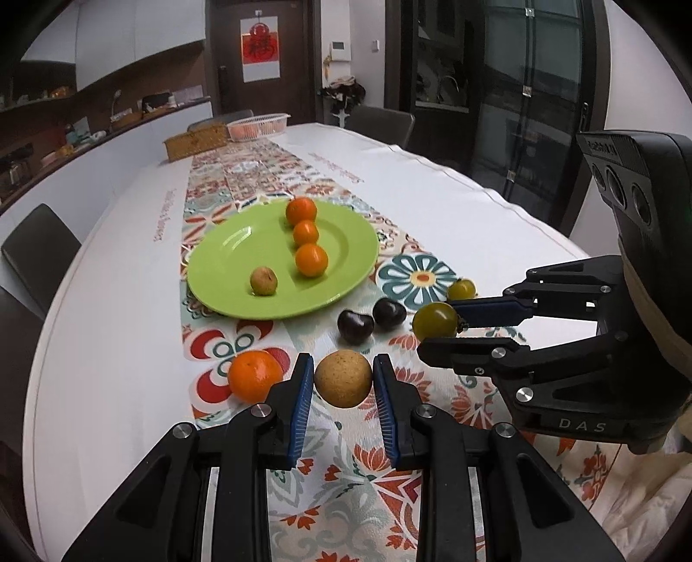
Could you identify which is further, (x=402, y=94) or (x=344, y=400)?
(x=402, y=94)

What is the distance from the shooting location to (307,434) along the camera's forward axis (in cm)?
16.4

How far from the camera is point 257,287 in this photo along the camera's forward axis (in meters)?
0.239

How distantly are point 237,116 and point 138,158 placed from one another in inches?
37.68

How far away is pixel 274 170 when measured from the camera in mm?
547

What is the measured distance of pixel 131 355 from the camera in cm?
20.2

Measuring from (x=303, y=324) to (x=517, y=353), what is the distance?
0.177 metres

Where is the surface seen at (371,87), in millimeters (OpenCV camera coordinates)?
(235, -1689, 1686)

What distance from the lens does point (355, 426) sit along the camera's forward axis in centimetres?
16.9

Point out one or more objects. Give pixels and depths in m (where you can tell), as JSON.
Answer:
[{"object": "patterned table runner", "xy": [346, 497], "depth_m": 0.132}, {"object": "white basket", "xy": [258, 126], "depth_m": 0.830}, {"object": "green plate", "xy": [225, 268], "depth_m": 0.280}, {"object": "white cloth", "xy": [108, 346]}, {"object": "tan round fruit", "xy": [343, 378], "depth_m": 0.115}, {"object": "small tan fruit", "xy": [263, 281], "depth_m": 0.238}]

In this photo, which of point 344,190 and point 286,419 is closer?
point 286,419

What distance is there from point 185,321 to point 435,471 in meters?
0.259

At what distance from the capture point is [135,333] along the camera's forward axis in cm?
22.1

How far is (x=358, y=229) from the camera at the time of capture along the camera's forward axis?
1.027ft

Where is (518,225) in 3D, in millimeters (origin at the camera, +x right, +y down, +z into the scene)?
(309, -121, 383)

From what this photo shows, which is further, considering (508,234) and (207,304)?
(508,234)

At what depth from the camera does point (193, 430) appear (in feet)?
0.215
